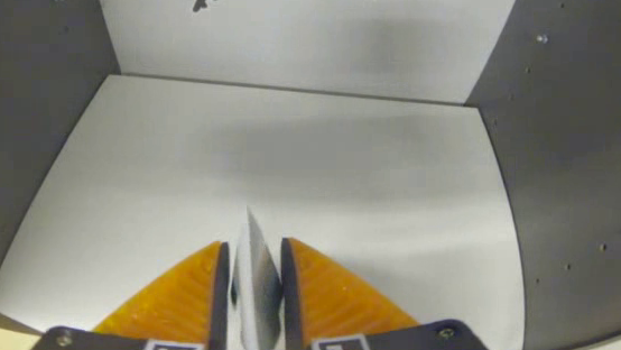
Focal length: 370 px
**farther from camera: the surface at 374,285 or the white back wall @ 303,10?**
white back wall @ 303,10

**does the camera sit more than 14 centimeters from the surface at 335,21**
yes

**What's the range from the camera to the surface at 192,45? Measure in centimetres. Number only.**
28.9

